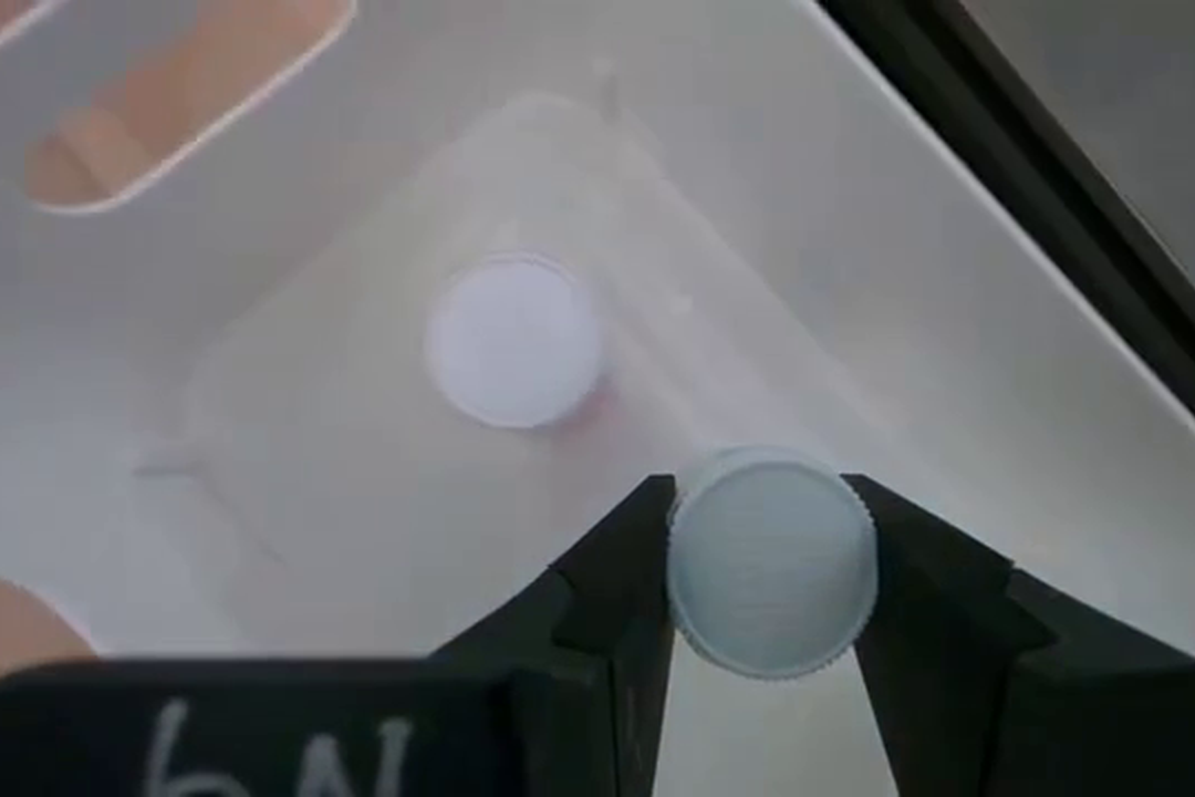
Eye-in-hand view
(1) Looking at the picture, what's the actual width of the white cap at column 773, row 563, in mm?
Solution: 25 mm
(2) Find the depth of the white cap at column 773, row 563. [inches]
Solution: 3.3 in
